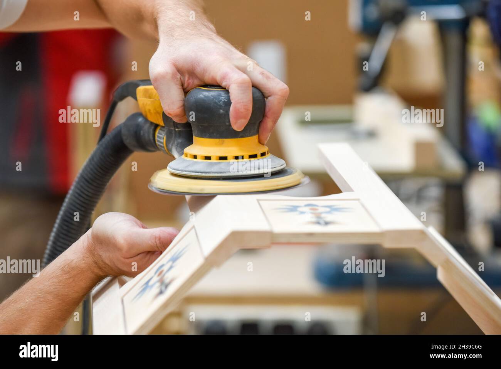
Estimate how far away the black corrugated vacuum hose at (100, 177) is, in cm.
90.3
